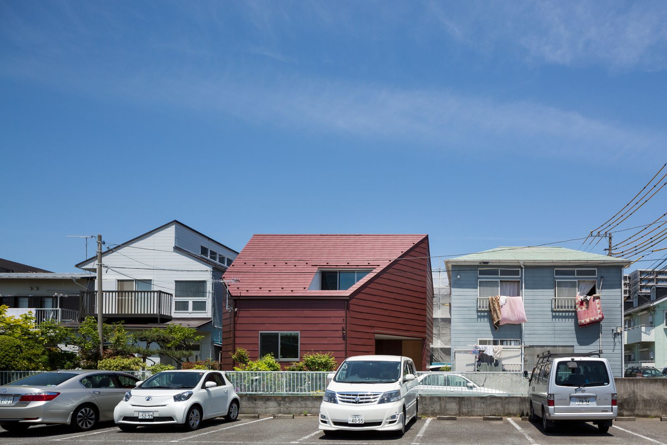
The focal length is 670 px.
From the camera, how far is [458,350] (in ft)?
93.8

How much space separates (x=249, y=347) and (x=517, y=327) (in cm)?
1148

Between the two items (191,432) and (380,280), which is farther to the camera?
(380,280)

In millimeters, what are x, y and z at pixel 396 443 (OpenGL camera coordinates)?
(1247, -4395, -13383)

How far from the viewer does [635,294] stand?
59625 mm

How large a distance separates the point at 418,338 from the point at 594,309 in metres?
7.63

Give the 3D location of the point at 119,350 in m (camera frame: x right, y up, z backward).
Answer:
(-8.05, -4.80, -25.30)

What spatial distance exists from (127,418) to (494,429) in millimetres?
8462

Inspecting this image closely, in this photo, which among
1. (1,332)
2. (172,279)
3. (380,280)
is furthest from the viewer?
(172,279)

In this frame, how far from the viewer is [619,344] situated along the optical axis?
28.4 metres

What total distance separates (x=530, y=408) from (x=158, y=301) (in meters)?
20.5

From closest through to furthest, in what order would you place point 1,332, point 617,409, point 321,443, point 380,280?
point 321,443 → point 617,409 → point 1,332 → point 380,280

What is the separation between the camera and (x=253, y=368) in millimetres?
22938

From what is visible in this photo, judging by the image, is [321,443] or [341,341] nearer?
[321,443]

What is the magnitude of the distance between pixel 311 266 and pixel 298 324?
3.59m

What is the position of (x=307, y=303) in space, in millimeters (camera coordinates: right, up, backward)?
(-985, -3095, -25781)

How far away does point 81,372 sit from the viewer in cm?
1630

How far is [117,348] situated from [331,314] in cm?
812

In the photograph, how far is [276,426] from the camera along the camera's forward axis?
658 inches

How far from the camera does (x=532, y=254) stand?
1196 inches

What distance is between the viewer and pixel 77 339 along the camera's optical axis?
24.1 m

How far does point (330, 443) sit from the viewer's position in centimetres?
1346

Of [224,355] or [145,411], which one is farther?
[224,355]
